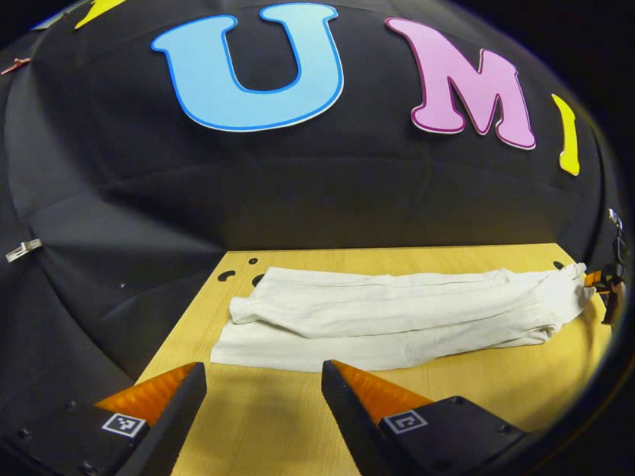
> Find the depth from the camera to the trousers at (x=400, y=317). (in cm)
38
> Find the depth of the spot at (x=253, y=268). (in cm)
57
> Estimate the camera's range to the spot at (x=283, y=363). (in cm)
31
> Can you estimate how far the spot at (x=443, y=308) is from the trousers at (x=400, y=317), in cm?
9
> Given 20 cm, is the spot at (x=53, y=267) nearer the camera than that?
No.
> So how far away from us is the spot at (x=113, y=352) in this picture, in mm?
459
